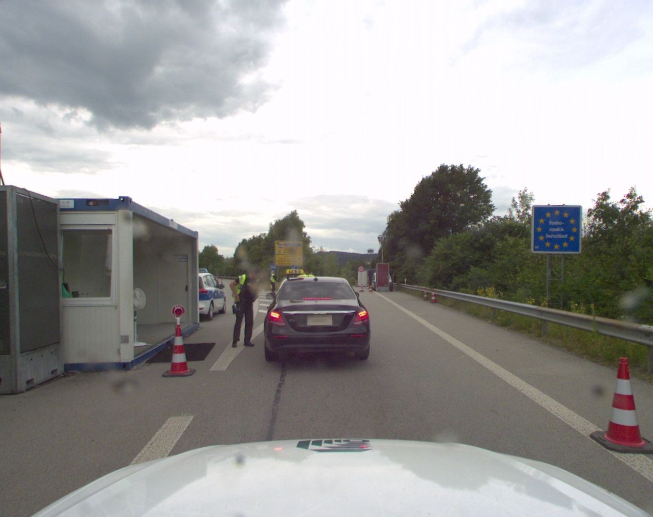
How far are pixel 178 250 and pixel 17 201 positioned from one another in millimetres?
7172

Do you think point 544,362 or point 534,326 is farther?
point 534,326

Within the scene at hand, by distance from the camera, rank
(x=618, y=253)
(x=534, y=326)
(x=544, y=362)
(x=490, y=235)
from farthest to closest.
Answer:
(x=490, y=235) > (x=618, y=253) > (x=534, y=326) > (x=544, y=362)

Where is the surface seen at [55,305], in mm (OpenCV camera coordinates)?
(-4274, 730, 7002)

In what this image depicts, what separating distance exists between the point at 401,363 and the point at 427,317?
8.41 metres

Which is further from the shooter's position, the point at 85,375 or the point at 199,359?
the point at 199,359

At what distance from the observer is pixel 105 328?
23.7ft

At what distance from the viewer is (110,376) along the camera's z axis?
6.84 meters

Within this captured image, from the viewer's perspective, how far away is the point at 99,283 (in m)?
11.6

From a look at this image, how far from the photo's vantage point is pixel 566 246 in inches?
549

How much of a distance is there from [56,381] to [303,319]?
376 cm

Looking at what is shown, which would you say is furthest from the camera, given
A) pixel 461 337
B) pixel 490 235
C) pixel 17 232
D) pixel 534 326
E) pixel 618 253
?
pixel 490 235

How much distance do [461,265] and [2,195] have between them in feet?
72.6

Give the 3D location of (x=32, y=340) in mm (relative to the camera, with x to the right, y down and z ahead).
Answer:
(-4113, 1138, 6206)

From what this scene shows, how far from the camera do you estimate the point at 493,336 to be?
10706 mm

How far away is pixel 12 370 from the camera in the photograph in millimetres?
5785

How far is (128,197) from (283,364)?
12.2 feet

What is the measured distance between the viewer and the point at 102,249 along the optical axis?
11.9 m

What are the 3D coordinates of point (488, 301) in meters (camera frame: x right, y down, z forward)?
(5.57, 1.48, 15.21)

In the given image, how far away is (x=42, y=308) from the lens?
6.45 meters

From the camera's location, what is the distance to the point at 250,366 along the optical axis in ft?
23.7

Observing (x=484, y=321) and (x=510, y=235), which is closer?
(x=484, y=321)

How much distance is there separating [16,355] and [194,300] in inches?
283
